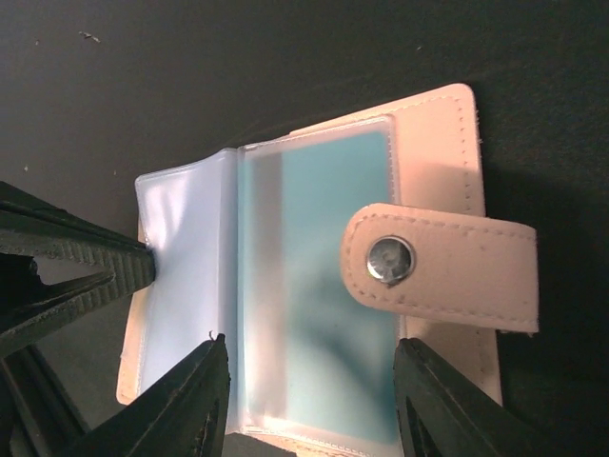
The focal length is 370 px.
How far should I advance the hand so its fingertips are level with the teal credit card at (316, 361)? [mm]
12 mm
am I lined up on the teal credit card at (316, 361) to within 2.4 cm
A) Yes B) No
A) Yes
